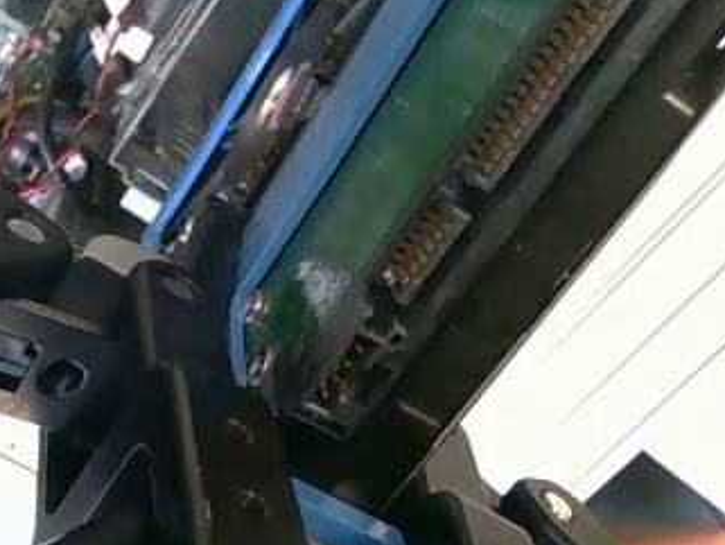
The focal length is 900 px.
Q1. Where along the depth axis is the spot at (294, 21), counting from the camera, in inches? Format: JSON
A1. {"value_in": 6.7}

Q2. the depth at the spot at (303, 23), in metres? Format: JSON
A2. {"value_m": 0.167}

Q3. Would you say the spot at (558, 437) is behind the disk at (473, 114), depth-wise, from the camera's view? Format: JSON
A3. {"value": true}

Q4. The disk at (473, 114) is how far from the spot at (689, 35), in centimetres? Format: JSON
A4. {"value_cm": 2.3}

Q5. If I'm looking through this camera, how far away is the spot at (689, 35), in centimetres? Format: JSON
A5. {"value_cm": 9.8}

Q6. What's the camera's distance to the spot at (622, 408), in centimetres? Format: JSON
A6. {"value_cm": 55.6}

